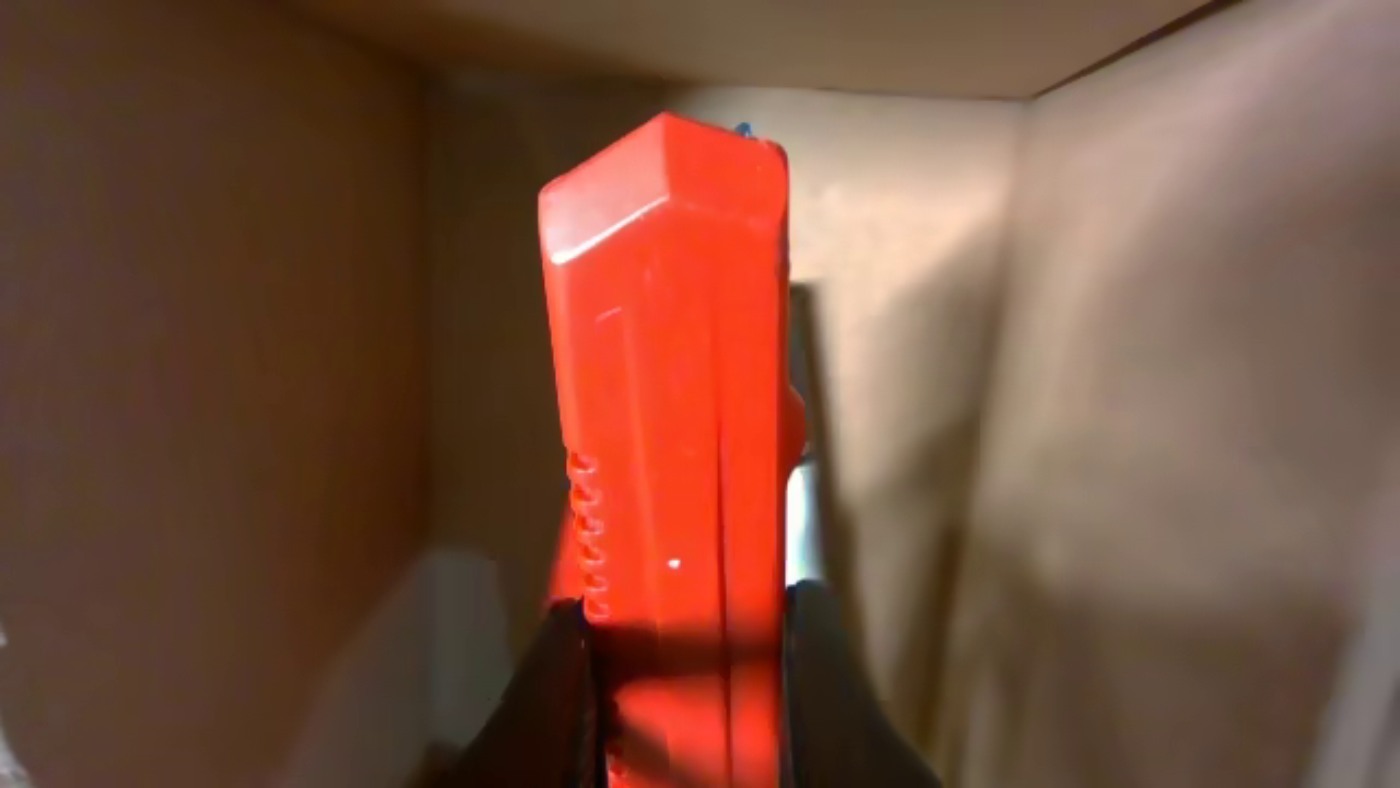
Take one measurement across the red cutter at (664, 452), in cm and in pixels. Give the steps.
Actual size ≈ 2.7 cm
Endpoints: (567, 456), (798, 448)
Size in the image = √((798 - 567)² + (456 - 448)²) = 231 px
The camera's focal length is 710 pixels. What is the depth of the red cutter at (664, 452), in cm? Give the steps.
Depth = focal length × actual size / size in the image = 710 × 2.7 / 231 = 8.3 cm
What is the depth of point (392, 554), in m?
0.174
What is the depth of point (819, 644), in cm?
7.5
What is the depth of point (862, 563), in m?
0.172
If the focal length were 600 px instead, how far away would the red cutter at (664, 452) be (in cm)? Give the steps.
Depth = focal length × actual size / size in the image = 600 × 2.7 / 231 = 7.0 cm
